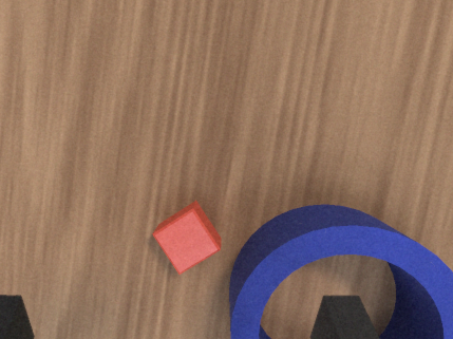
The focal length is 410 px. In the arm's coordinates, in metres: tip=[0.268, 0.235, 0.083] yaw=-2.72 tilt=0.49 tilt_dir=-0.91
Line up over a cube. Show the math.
Cube: at (187, 238)
Spot straight below the gripper: (195, 228)
Gap right in the picture ≈ -0.004 m
Gap up in the picture ≈ -0.005 m
Picture right, in the arm's axes = (cos(yaw), sin(yaw)) = (cos(-2.72), sin(-2.72)) = (-0.912, -0.409)
Picture up, in the arm's axes = (-sin(yaw), cos(yaw)) = (0.409, -0.912)
Move = gap right · picture right + gap up · picture up = -0.004 · (-0.912, -0.409) + (-0.005) · (0.409, -0.912) = (0.002, 0.006) m
New position = tip + move = (0.268, 0.235) + (0.002, 0.006) = (0.270, 0.241) m
Length of the move = √(0.002² + 0.006²) = 0.006 m
Lined up to begin with (within 0.02 m)? 0.006 < 0.02, so yes
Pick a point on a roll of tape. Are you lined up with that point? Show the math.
Roll of tape: at (317, 231)
Spot straight below the gripper: (195, 228)
Gap right in the picture ≈ 0.052 m
Gap up in the picture ≈ 0.006 m
Picture right, in the arm's axes = (cos(yaw), sin(yaw)) = (cos(-2.72), sin(-2.72)) = (-0.912, -0.409)
Picture up, in the arm's axes = (-sin(yaw), cos(yaw)) = (0.409, -0.912)
Move = gap right · picture right + gap up · picture up = 0.052 · (-0.912, -0.409) + 0.006 · (0.409, -0.912) = (-0.045, -0.027) m
New position = tip + move = (0.268, 0.235) + (-0.045, -0.027) = (0.223, 0.208) m
Length of the move = √((-0.045)² + (-0.027)²) = 0.052 m
Lined up (within 0.02 m)? 0.052 ≥ 0.02, so no
